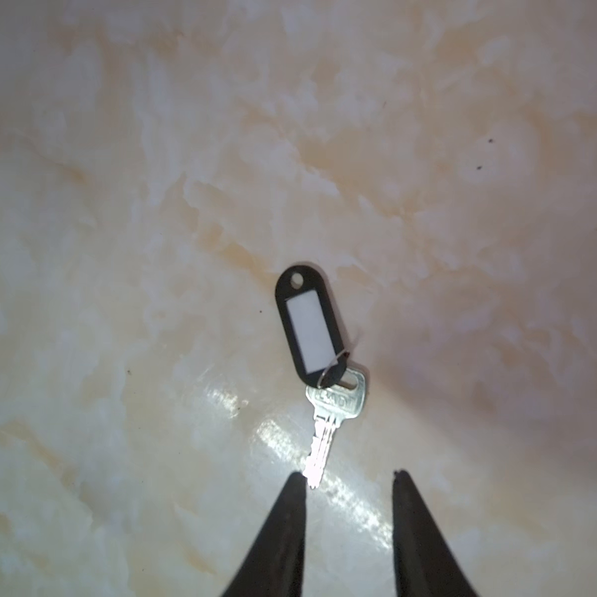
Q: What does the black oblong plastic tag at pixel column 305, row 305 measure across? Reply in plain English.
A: Something like 2.2 cm.
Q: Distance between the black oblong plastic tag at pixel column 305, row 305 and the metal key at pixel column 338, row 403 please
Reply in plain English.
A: Approximately 4.0 cm.
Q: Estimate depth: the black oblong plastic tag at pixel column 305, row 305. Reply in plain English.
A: The depth is 13.9 cm.
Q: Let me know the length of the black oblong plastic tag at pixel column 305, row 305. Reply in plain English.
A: About 4.9 cm, I think.
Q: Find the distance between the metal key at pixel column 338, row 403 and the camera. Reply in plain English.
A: About 13.9 cm from the camera.
